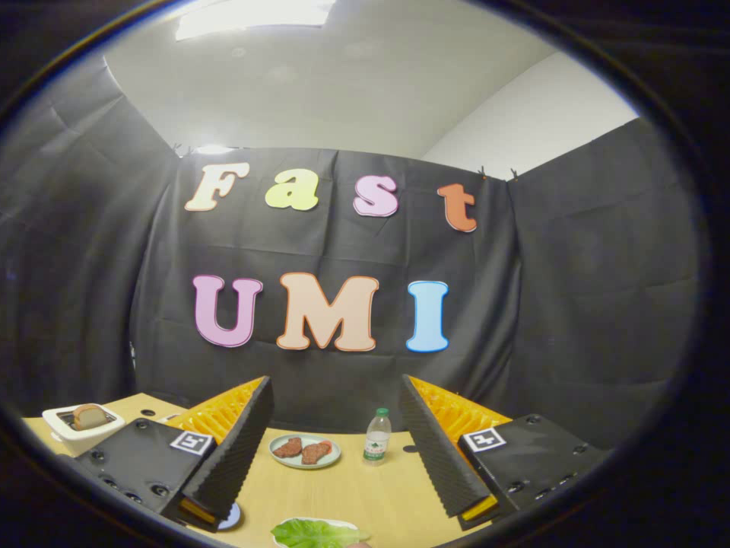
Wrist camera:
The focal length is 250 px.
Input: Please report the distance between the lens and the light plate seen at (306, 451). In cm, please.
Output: 52.3 centimeters
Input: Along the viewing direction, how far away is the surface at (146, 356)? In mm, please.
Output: 725 millimeters
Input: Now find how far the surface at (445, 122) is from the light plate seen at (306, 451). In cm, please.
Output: 296.9 centimeters
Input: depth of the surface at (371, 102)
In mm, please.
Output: 1792 millimeters
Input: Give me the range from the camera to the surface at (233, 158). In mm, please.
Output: 1088 millimeters
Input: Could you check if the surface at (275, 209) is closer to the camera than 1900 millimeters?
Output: yep
